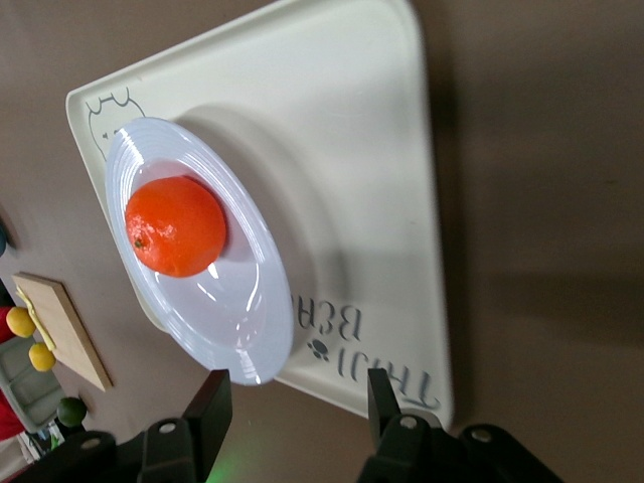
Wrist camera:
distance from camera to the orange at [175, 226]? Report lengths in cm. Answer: I'd say 26.8 centimeters.
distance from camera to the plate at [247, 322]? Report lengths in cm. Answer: I'd say 33.3 centimeters.
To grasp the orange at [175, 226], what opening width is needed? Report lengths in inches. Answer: About 2.8 inches.
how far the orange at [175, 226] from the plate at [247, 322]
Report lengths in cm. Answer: 10.9 centimeters
